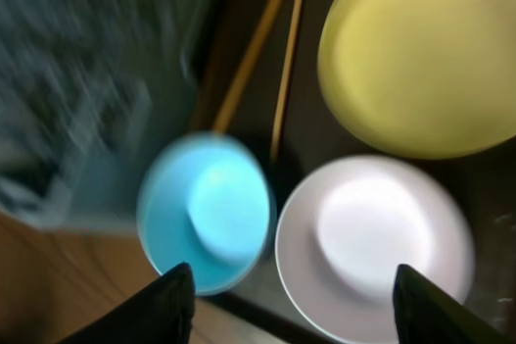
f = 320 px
In this image, would the small white bowl near [372, 217] be right or left of the blue bowl near [207, 209]?
Answer:
right
Moving forward 30cm, would the gripper's fingertips go farther than the small white bowl near [372, 217]? (yes/no)
Answer:
yes
